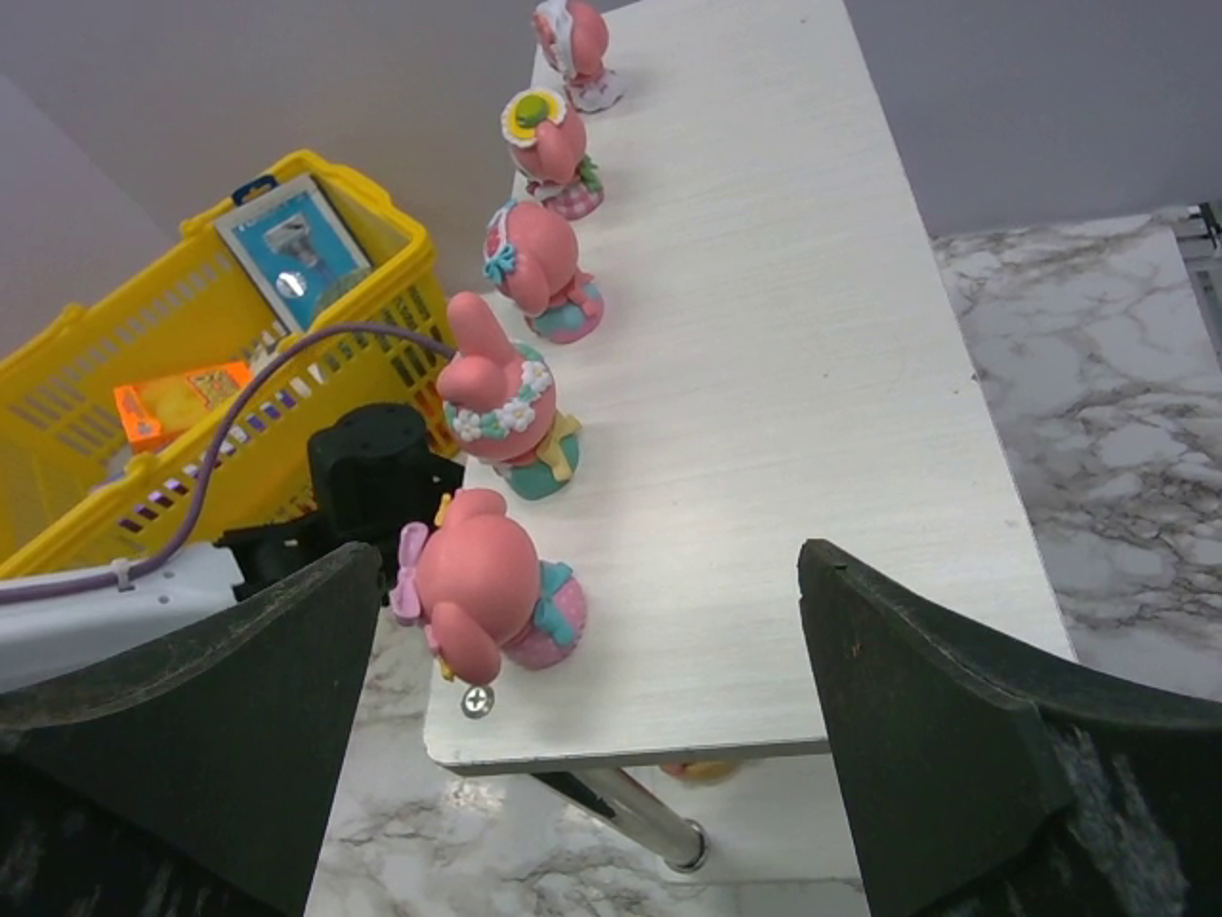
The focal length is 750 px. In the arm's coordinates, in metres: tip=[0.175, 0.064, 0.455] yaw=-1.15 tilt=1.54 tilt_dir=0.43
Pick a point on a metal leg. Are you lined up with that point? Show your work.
Metal leg: pixel (613, 797)
Spot straight below the gripper: (702, 722)
Gap right in the picture ≈ -0.069 m
Gap up in the picture ≈ 0.014 m (as if seen from straight overhead; perspective puts the point's pixel below the landing spot)
Picture right, in the arm's axes = (cos(yaw), sin(yaw)) = (cos(-1.15), sin(-1.15)) = (0.408, -0.913)
Picture up, in the arm's axes = (-sin(yaw), cos(yaw)) = (0.913, 0.408)
Move = gap right × picture right + gap up × picture up = -0.069 × (0.408, -0.913) + 0.014 × (0.913, 0.408) = (-0.015, 0.069) m
Target = tip + move = (0.175, 0.064) + (-0.015, 0.069) = (0.160, 0.133) m
Length of the move = √((-0.015)² + 0.069²) = 0.071 m
Lined up (within 0.02 m)? 0.071 ≥ 0.02, so no
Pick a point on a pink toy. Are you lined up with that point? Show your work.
Pink toy: pixel (478, 587)
Spot straight below the gripper: (702, 722)
Gap right in the picture ≈ -0.049 m
Gap up in the picture ≈ 0.027 m
Picture right, in the arm's axes = (cos(yaw), sin(yaw)) = (cos(-1.15), sin(-1.15)) = (0.408, -0.913)
Picture up, in the arm's axes = (-sin(yaw), cos(yaw)) = (0.913, 0.408)
Move = gap right × picture right + gap up × picture up = -0.049 × (0.408, -0.913) + 0.027 × (0.913, 0.408) = (0.005, 0.056) m
Target = tip + move = (0.175, 0.064) + (0.005, 0.056) = (0.180, 0.120) m
Length of the move = √(0.005² + 0.056²) = 0.056 m
Lined up (within 0.02 m)? 0.056 ≥ 0.02, so no
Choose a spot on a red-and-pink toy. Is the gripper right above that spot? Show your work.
Red-and-pink toy: pixel (569, 29)
Spot straight below the gripper: (702, 722)
Gap right in the picture ≈ -0.029 m
Gap up in the picture ≈ 0.358 m
Picture right, in the arm's axes = (cos(yaw), sin(yaw)) = (cos(-1.15), sin(-1.15)) = (0.408, -0.913)
Picture up, in the arm's axes = (-sin(yaw), cos(yaw)) = (0.913, 0.408)
Move = gap right × picture right + gap up × picture up = -0.029 × (0.408, -0.913) + 0.358 × (0.913, 0.408) = (0.315, 0.173) m
Target = tip + move = (0.175, 0.064) + (0.315, 0.173) = (0.490, 0.237) m
Length of the move = √(0.315² + 0.173²) = 0.359 m
Lined up (within 0.02 m)? 0.359 ≥ 0.02, so no
